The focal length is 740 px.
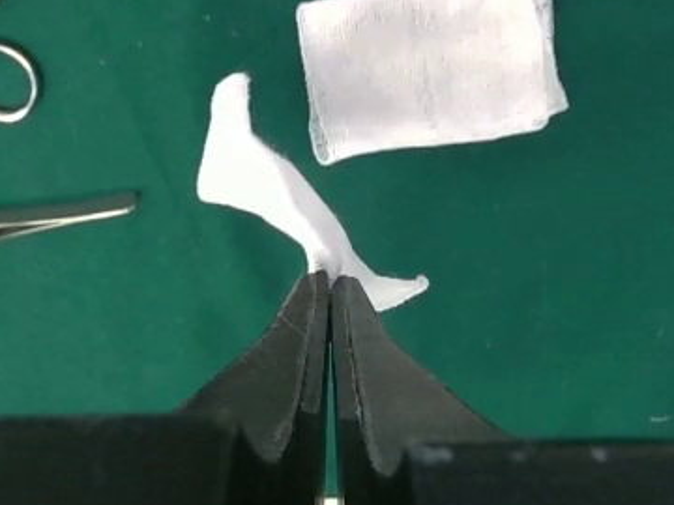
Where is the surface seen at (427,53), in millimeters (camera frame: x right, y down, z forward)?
(24, -54, 196)

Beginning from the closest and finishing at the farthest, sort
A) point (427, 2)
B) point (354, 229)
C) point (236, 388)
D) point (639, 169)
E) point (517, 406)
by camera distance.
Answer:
point (236, 388) → point (427, 2) → point (639, 169) → point (354, 229) → point (517, 406)

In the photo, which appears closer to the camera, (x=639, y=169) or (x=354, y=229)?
(x=639, y=169)

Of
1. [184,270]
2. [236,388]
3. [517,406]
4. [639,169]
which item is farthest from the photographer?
[517,406]

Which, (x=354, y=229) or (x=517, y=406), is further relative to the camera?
(x=517, y=406)

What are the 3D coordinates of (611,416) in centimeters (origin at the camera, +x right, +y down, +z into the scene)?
(10.5, 6.2, 28.6)

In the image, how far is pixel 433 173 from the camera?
22.2 centimetres

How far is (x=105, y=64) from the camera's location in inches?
8.30

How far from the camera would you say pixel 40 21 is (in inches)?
8.03

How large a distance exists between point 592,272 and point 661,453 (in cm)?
21.8

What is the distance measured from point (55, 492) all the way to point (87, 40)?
0.197 meters

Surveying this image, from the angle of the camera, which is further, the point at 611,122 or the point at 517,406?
the point at 517,406

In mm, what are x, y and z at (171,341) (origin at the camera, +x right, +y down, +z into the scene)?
(-64, 34, 289)

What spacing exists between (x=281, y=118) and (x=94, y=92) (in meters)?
0.057

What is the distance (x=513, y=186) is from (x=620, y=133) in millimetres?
34

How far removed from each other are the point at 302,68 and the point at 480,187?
0.214ft

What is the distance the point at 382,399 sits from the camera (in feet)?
0.282

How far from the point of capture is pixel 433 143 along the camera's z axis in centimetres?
21.5

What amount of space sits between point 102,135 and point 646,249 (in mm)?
175

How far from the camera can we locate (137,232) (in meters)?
0.253

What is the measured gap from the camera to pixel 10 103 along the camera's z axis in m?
0.225

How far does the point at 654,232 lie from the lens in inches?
8.93

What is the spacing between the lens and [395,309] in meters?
0.263
